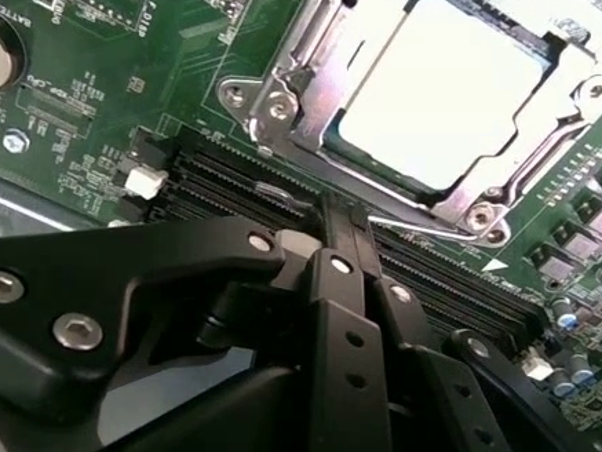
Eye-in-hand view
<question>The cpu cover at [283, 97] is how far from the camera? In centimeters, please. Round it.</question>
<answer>About 15 cm.</answer>
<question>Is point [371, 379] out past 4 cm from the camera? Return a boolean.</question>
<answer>True</answer>
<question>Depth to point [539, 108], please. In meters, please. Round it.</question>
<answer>About 0.15 m.</answer>
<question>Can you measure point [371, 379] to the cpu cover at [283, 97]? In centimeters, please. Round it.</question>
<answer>About 9 cm.</answer>
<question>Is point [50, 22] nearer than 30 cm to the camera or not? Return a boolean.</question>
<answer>True</answer>
